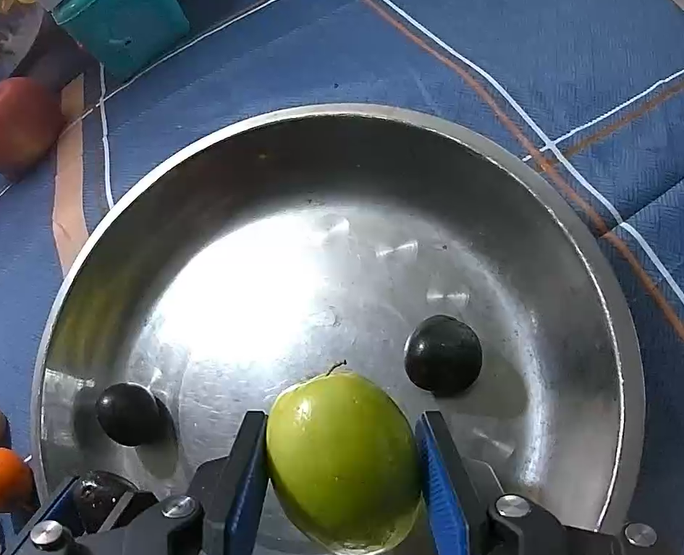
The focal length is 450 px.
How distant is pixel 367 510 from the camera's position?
94mm

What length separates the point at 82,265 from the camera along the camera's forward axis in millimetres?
181

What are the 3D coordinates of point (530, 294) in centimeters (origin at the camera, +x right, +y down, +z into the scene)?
(6.8, 0.6, 15.0)

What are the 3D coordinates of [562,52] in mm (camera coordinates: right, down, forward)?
(121, -127, 201)

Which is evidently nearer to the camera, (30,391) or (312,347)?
(312,347)

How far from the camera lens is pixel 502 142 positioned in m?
0.19

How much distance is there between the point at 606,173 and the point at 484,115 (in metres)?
0.06

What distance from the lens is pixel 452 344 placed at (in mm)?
140

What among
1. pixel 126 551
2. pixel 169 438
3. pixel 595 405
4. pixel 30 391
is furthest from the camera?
pixel 30 391

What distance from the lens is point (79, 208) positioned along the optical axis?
0.769 ft

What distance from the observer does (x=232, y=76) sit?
250 millimetres

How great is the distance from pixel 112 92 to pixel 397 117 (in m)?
0.24

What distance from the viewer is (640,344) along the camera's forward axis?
140 millimetres

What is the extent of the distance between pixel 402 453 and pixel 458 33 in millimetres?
226

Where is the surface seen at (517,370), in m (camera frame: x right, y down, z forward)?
(0.063, 0.033, 0.149)

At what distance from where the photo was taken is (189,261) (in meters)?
0.20

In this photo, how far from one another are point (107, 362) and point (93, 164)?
0.14 m

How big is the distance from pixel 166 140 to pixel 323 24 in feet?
0.40

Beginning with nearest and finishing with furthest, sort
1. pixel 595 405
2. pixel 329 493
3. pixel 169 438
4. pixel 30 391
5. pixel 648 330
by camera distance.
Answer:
pixel 329 493 < pixel 595 405 < pixel 648 330 < pixel 169 438 < pixel 30 391

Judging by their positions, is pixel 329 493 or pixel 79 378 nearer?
pixel 329 493

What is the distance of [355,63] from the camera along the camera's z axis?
0.23 metres

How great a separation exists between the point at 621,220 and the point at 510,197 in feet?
0.20
